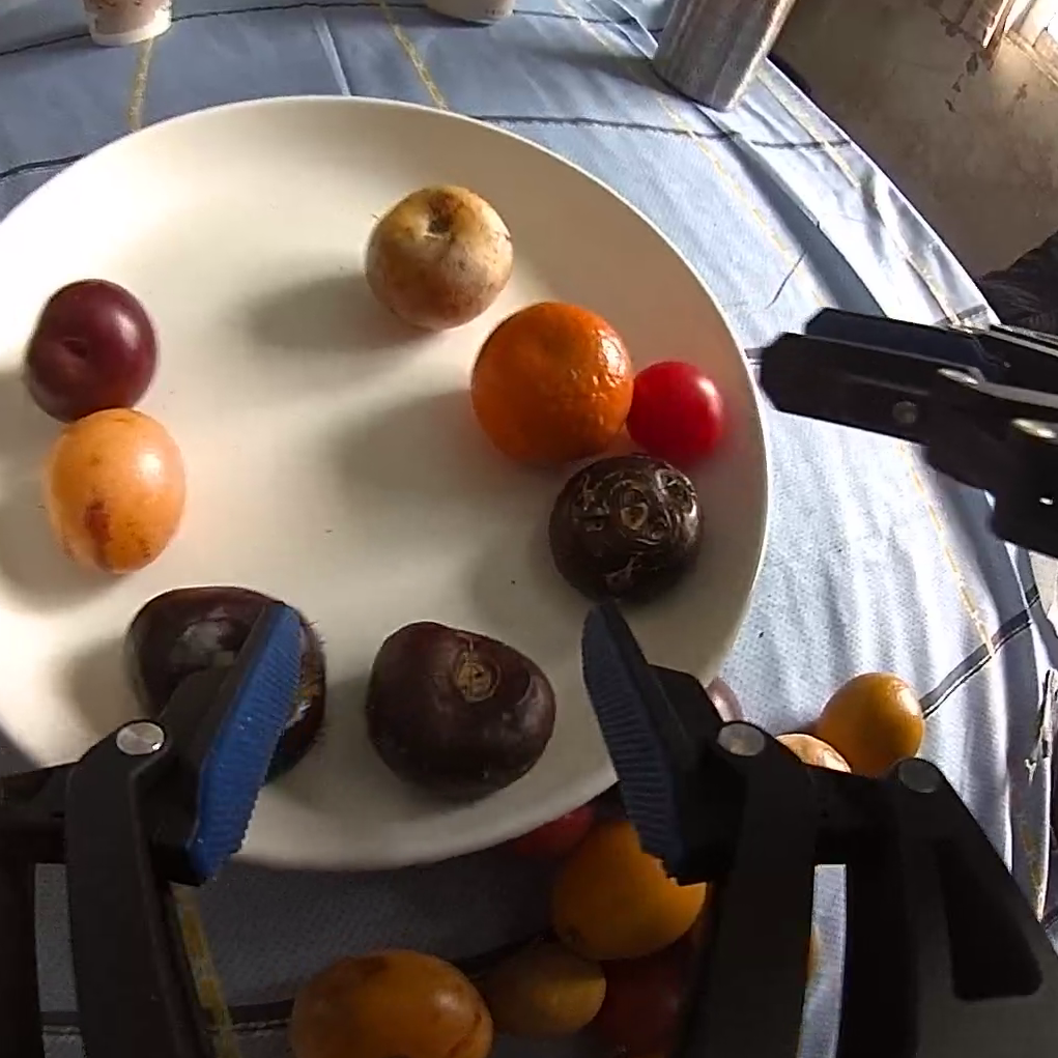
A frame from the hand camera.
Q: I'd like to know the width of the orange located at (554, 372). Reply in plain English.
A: I'd put it at 44mm.
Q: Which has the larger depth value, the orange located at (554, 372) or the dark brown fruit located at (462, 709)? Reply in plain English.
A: The orange, it's more distant.
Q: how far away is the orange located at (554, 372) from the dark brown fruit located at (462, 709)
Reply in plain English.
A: It's about 86mm.
